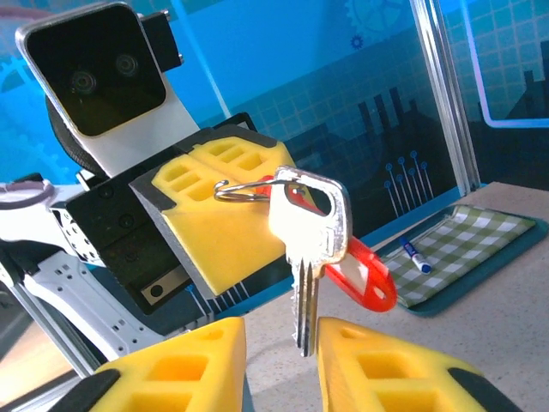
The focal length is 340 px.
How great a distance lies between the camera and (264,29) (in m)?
0.685

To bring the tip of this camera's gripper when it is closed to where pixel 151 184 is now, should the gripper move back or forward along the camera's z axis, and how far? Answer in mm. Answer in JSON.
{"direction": "forward", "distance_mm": 32}

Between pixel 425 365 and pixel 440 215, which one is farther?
pixel 440 215

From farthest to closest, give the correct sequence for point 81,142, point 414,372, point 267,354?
point 267,354 > point 81,142 > point 414,372

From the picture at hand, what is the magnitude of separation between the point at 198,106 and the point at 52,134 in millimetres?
282

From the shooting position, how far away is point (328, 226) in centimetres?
8.0

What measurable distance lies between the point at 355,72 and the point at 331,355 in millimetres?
779

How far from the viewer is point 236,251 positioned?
0.104m

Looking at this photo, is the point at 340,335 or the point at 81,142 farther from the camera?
the point at 81,142

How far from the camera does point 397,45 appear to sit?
762mm

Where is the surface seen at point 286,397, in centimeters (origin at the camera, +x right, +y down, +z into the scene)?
(1.7, 27.8, 49.2)

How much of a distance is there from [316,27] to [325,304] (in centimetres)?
57.5

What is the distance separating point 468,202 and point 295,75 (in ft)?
1.611

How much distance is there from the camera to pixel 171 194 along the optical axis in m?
0.117

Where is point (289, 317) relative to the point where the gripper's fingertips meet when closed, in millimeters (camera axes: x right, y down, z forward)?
(26, 178, 570)

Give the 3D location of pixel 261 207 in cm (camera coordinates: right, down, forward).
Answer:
(-0.4, -0.1, 9.8)

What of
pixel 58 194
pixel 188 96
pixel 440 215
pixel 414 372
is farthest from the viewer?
pixel 440 215

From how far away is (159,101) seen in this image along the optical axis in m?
0.154

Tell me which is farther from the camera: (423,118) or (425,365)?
(423,118)

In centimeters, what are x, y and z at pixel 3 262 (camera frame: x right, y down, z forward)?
(-32.9, 6.4, 40.2)

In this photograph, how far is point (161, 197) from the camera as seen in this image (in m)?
0.116

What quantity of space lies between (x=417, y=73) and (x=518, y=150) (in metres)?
0.281

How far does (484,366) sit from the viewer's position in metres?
0.415

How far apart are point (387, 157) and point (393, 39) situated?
0.878 ft

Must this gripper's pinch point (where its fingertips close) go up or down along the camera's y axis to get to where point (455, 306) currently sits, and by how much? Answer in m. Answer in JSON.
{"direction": "down", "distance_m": 0.116}

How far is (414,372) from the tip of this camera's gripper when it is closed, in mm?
39

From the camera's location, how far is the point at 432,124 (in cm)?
83.0
